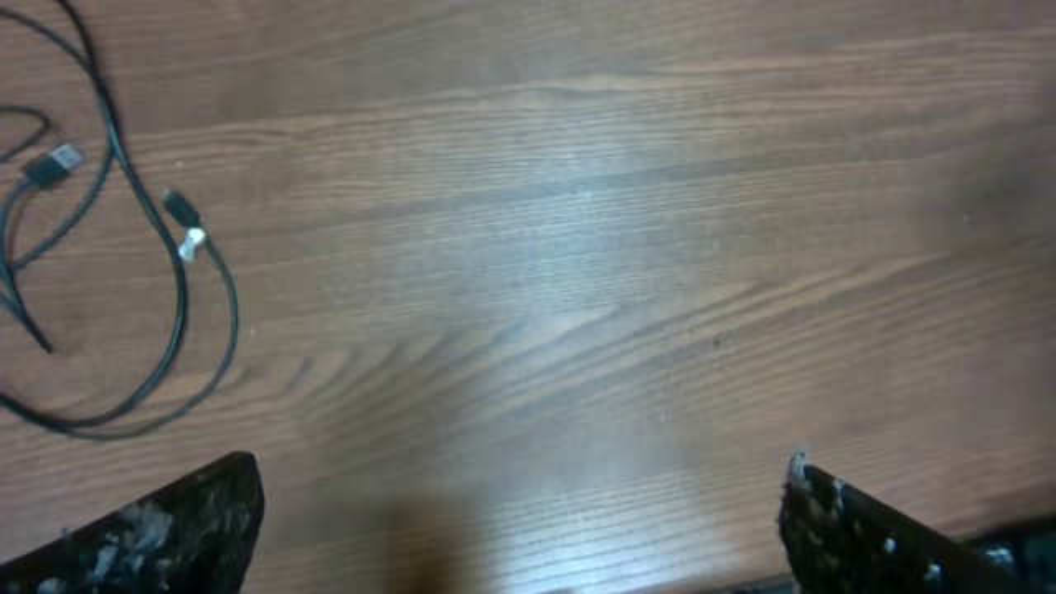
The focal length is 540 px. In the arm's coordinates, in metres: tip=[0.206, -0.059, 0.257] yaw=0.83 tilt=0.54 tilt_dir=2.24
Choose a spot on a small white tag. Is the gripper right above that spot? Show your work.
Small white tag: pixel (195, 233)
Spot straight below the gripper: (487, 378)
Error right in the image: about -0.189 m
Error up in the image: about 0.091 m
Image right, in the arm's axes = (cos(yaw), sin(yaw)) = (cos(0.83), sin(0.83)) = (0.675, 0.738)
Image up, in the arm's axes = (-sin(yaw), cos(yaw)) = (-0.738, 0.675)
Move = error right * image right + error up * image up = -0.189 * (0.675, 0.738) + 0.091 * (-0.738, 0.675) = (-0.195, -0.078) m
Target = tip + move = (0.206, -0.059) + (-0.195, -0.078) = (0.011, -0.137) m
Distance to move = sqrt((-0.195)^2 + (-0.078)^2) = 0.210 m
Lined up (within 0.02 m)? 0.210 >= 0.02, so no
